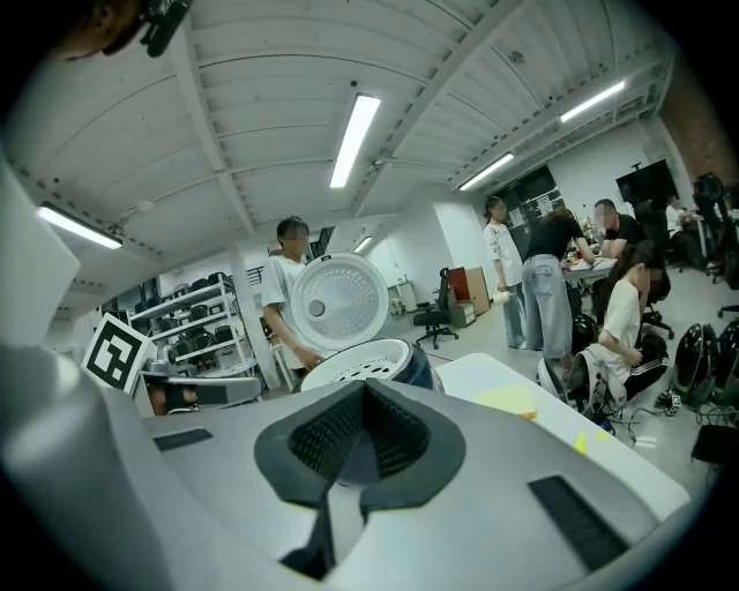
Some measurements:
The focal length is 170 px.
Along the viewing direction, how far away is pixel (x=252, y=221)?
2.56 metres from the camera.
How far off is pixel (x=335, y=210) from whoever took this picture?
That's 3.26 metres.
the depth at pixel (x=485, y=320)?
Roughly 2.53 metres.
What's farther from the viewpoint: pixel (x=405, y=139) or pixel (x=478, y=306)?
Farther: pixel (x=478, y=306)
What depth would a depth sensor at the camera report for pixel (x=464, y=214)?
Depth: 3.26 metres.
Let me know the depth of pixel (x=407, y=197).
Maybe 3.47 metres.
